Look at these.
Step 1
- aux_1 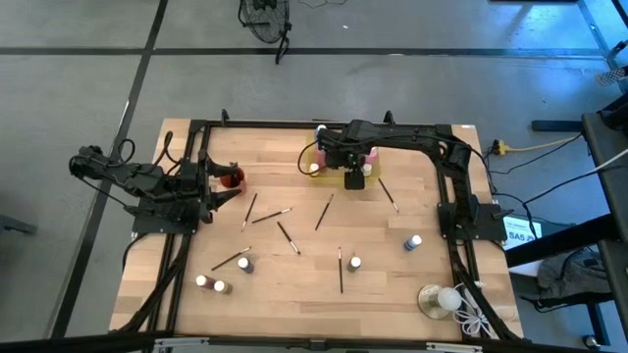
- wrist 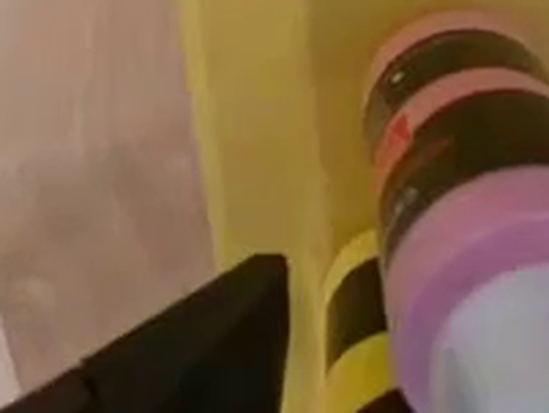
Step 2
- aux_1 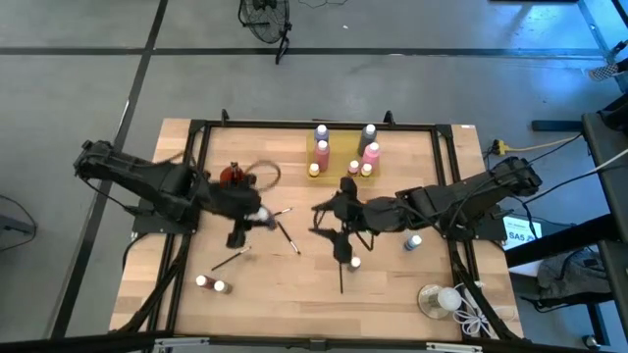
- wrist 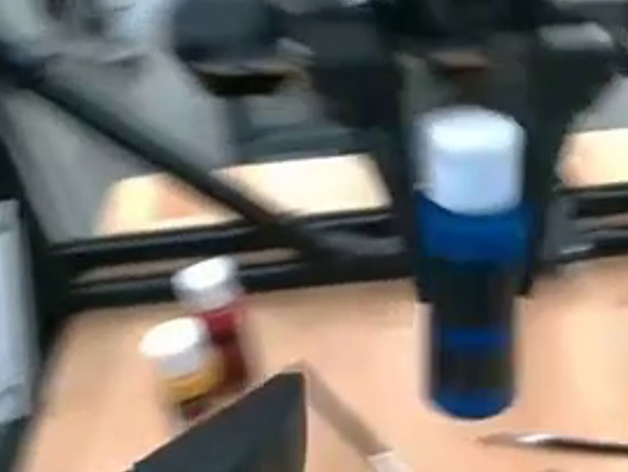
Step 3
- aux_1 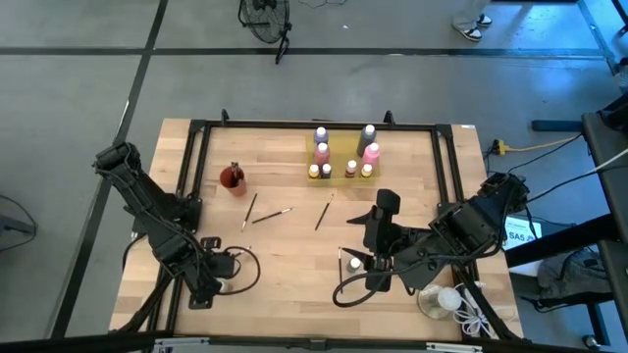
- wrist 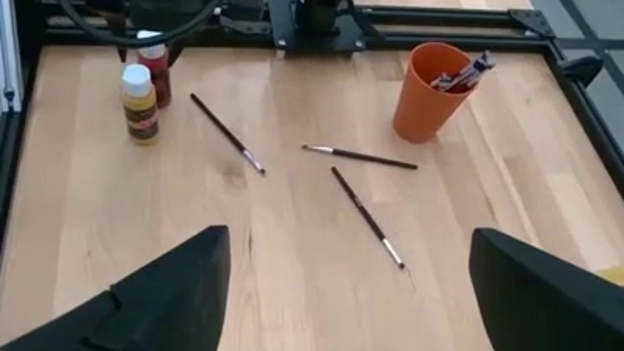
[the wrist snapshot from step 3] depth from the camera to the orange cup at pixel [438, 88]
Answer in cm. 57.5 centimetres
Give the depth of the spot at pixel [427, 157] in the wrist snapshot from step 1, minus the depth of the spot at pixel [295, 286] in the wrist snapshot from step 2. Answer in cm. -51.1 centimetres
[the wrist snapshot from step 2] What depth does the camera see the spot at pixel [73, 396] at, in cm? 56.2 centimetres
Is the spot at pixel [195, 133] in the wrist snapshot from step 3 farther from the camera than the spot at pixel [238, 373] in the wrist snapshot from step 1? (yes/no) yes
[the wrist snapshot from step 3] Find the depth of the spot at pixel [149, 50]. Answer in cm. 53.2 centimetres
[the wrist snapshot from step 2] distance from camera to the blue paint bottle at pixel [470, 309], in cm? 23.0 centimetres
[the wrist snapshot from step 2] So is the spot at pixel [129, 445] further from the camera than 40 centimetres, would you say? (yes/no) yes
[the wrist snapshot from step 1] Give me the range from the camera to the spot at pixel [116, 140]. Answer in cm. 17.3 centimetres
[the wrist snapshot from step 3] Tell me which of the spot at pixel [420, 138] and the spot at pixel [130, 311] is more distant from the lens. the spot at pixel [420, 138]
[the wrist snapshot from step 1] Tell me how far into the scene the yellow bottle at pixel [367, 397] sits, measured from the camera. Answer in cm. 13.1 centimetres
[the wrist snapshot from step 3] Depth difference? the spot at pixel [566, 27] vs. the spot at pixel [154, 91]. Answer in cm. 176.5 centimetres
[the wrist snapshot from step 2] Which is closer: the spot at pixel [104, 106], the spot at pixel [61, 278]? the spot at pixel [104, 106]
